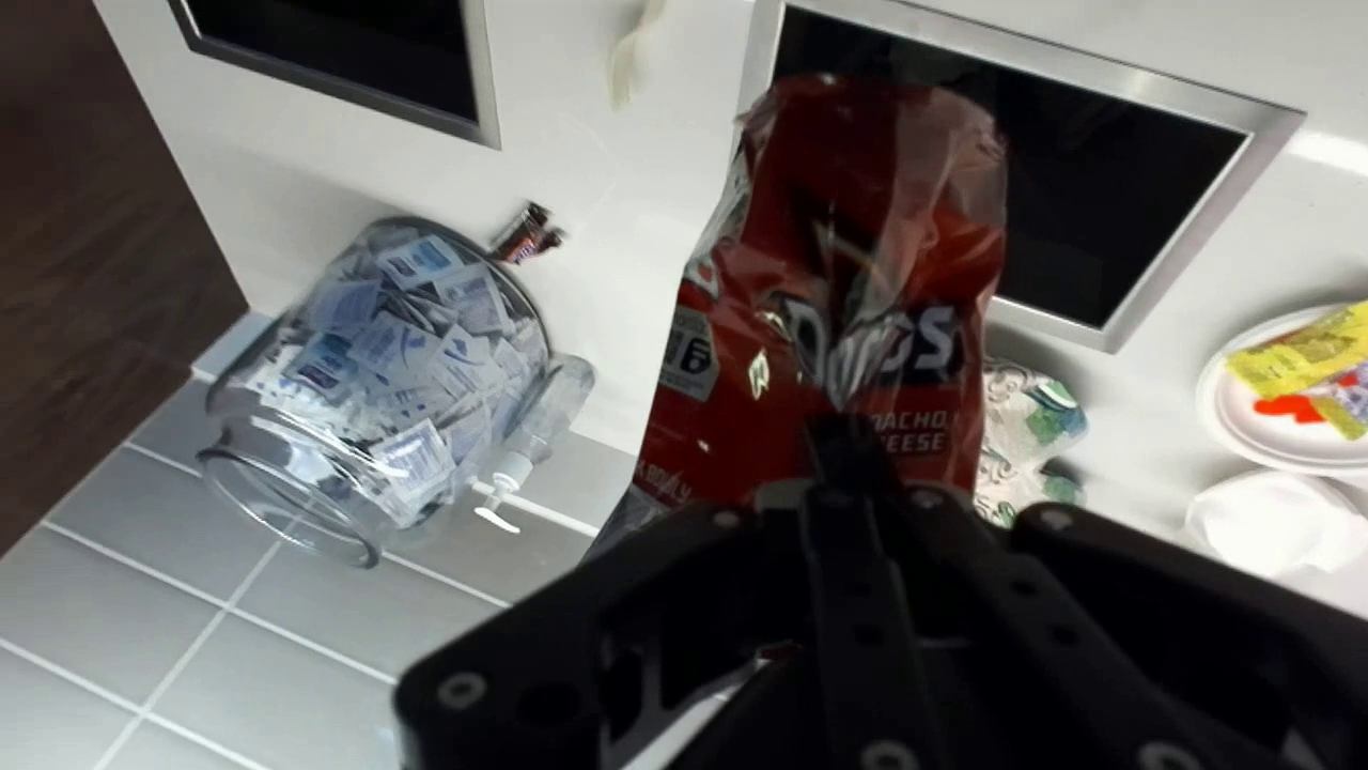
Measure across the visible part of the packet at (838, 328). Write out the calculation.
Physical size ≈ 6.7 cm
Opposite edges: (675, 310), (982, 345)
Size in pixels = √((982 − 675)² + (345 − 310)²) = 309 px
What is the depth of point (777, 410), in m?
0.162
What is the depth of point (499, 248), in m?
0.679
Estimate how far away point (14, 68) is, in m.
0.620
